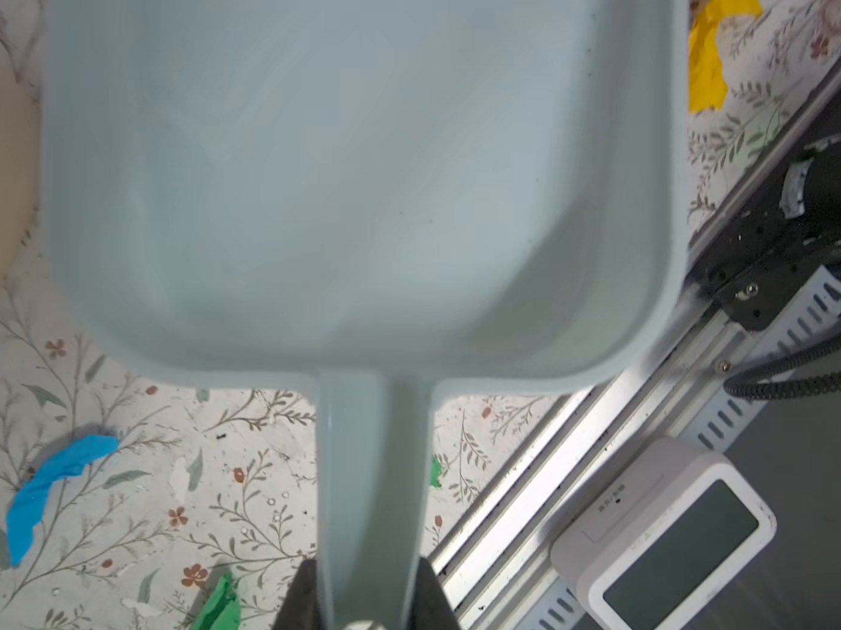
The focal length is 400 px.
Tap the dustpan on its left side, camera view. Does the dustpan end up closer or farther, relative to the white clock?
Closer

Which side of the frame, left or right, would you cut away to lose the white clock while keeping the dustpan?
Right

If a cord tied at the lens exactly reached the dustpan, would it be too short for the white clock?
Yes

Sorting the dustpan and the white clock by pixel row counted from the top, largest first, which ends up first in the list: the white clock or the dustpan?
The white clock

